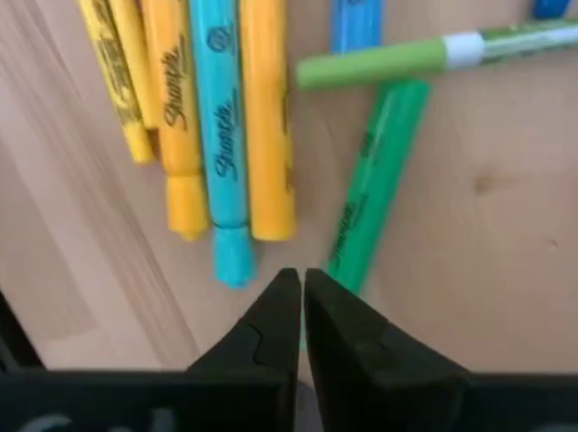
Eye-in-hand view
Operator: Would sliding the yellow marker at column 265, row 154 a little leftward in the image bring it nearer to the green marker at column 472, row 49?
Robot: No
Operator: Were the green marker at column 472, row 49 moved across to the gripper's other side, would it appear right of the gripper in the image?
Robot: No
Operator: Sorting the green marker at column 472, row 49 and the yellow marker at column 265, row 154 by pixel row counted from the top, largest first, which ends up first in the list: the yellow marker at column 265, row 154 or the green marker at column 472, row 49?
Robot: The yellow marker
